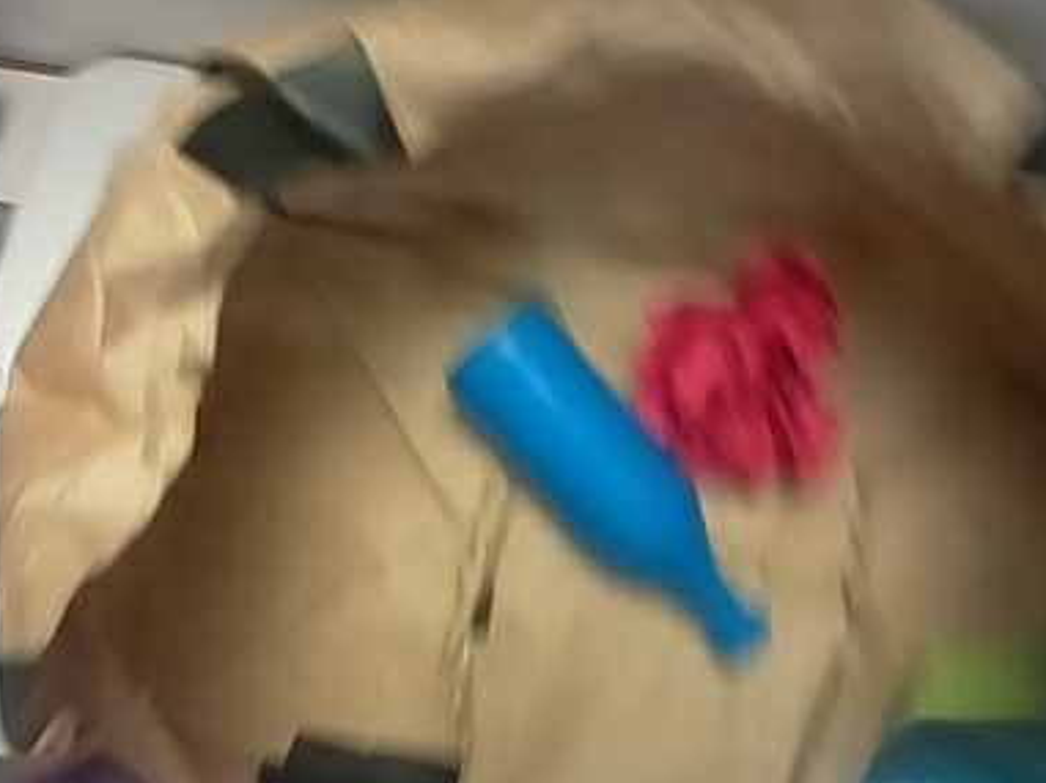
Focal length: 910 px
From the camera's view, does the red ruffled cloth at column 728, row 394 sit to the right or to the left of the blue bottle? right
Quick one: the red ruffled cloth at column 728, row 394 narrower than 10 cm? yes
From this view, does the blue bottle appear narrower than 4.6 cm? yes
